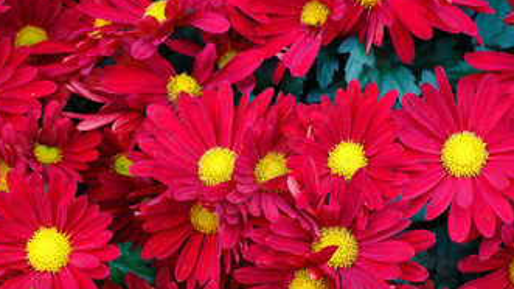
Prompt: How far away does the yellow disc floret at pixel (x=463, y=154) sit from the point where this was shot?
Response: About 0.37 metres

Prompt: Point (x=24, y=162) — depth?
Response: About 0.39 metres

Prompt: Could you tell me how far apart the yellow disc floret at pixel (x=463, y=154) and the yellow flower center at pixel (x=340, y=244) really are?
Response: About 0.05 metres

Prompt: Based on this photo, what's the distance between point (x=191, y=11) and the red flower in bloom at pixel (x=471, y=153)?
Response: About 0.11 metres

Prompt: Tell me the distance from the viewpoint to the red flower in bloom at pixel (x=471, y=153).
Response: About 0.37 metres

Prompt: depth of the yellow flower center at pixel (x=340, y=244)
Response: About 0.35 metres

